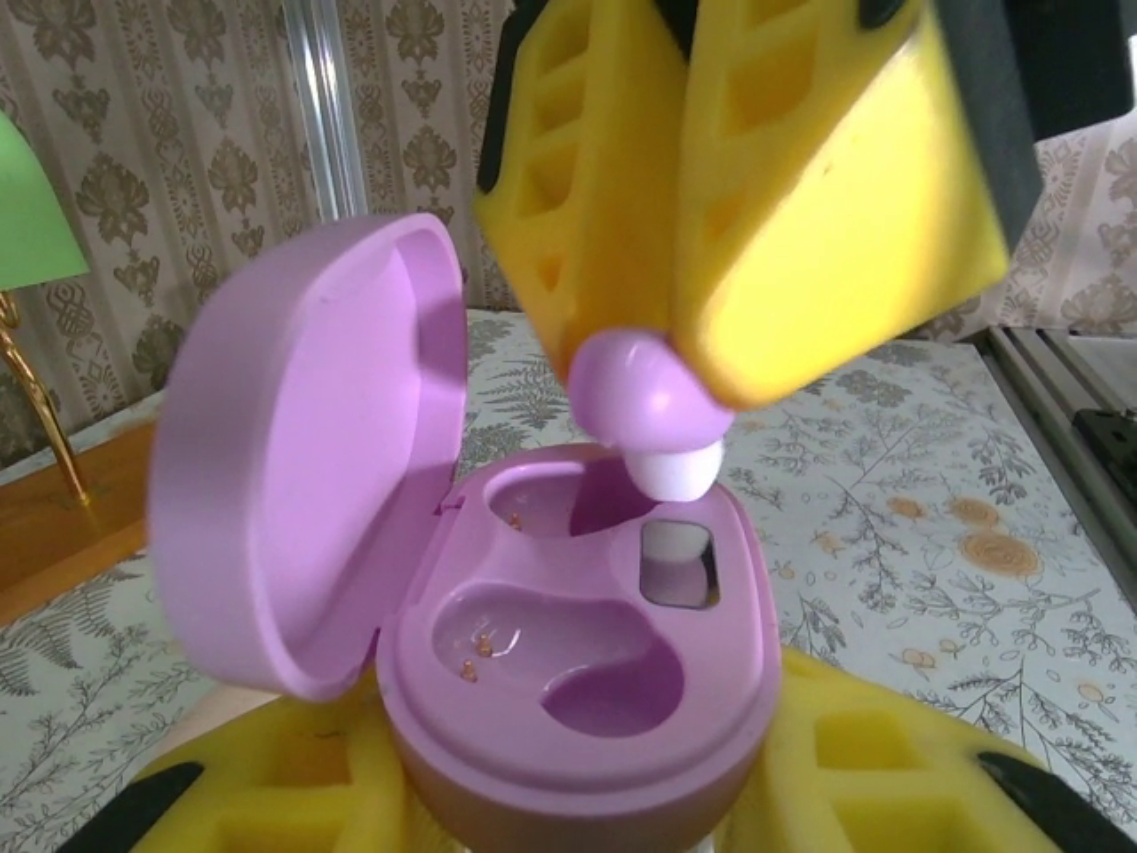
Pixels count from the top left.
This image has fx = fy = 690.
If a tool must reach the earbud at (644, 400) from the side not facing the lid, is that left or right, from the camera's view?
right
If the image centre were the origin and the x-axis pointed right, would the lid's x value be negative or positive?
negative
